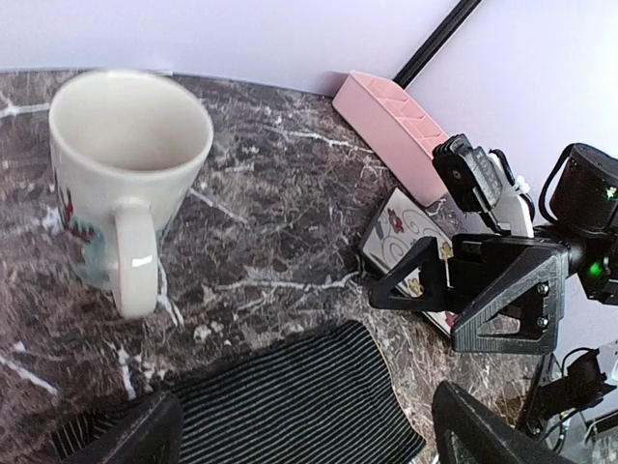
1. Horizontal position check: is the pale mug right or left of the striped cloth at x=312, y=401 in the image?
left
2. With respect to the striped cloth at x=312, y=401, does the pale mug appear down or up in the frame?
up
